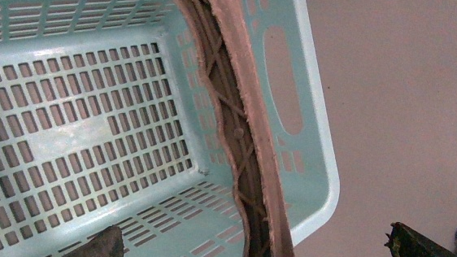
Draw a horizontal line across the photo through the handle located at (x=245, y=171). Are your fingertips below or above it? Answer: The fingertips appear below the handle located at (x=245, y=171) in the photo.
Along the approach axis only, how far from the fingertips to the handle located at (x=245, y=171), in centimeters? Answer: About 0.9 cm along the axis.
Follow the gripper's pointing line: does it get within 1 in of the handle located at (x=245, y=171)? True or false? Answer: true
